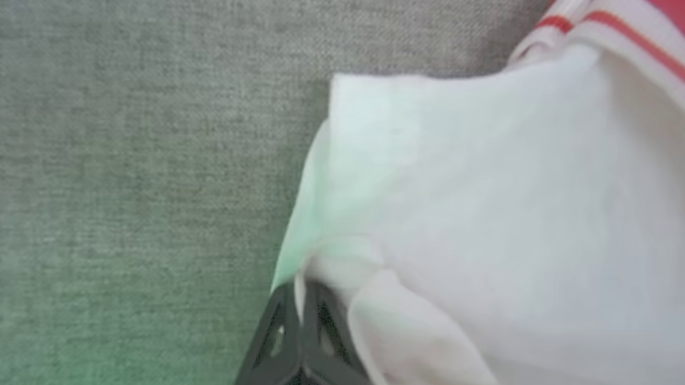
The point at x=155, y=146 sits 9.0 cm from the camera.
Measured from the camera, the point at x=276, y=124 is 9.6 cm away.
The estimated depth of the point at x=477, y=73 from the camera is 10.6 cm.
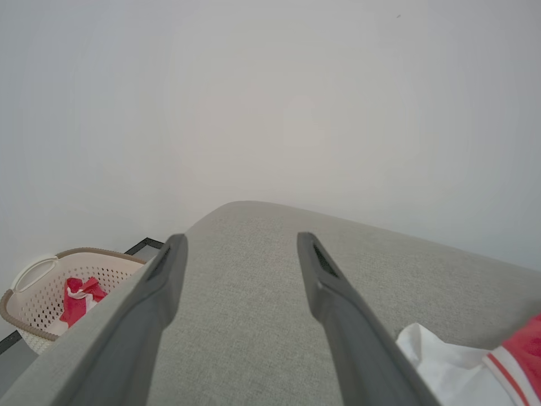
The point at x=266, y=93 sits 56.5 cm from the camera.
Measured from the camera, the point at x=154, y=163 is 71.9 cm away.
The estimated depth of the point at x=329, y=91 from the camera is 53.7 cm.
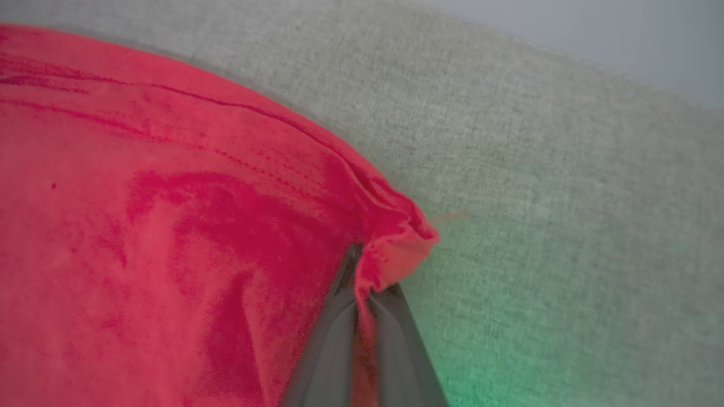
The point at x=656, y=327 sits 10.2 cm from the camera.
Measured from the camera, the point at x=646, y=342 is 10.2 cm away.
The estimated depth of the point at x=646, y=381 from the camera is 10.0 cm.
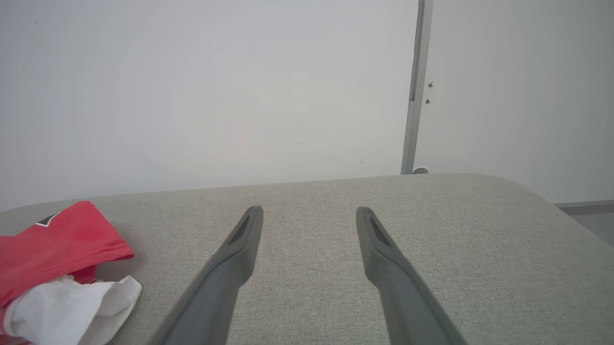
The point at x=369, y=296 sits 21.4 cm from the camera.
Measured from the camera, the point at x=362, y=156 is 59.9 cm away.
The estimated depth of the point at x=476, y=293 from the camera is 21.1 cm.
